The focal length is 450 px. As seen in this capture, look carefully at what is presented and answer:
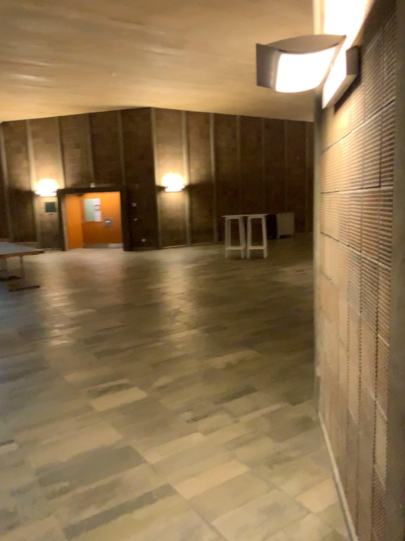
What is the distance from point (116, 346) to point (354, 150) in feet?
12.0

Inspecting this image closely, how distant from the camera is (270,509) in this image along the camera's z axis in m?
2.25

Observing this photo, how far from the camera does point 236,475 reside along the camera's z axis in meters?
2.54

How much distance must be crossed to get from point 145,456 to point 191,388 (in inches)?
39.7

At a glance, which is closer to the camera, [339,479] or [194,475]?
[339,479]

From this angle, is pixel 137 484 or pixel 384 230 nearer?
pixel 384 230

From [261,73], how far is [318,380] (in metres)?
2.00

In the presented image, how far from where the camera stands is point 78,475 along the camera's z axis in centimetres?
259

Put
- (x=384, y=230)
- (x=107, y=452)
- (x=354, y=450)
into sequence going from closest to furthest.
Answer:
(x=384, y=230) < (x=354, y=450) < (x=107, y=452)

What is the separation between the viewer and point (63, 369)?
4250mm

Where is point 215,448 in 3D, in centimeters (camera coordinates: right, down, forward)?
(7, 113, 282)

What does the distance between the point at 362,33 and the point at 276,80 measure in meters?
0.51

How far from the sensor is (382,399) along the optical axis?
4.56 feet

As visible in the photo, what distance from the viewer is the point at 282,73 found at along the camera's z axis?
6.63ft

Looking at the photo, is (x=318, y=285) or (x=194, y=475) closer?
(x=194, y=475)

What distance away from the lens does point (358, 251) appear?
5.78ft

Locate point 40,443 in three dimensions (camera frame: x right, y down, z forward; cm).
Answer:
(-108, 116, 296)

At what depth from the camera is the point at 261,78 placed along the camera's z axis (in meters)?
2.08

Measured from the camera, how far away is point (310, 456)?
268 cm

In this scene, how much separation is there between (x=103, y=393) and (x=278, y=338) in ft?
6.81

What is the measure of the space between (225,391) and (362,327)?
7.00 ft

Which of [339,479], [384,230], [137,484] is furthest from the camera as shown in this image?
[137,484]

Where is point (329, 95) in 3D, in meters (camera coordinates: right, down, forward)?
(0.60, -0.83, 2.14)
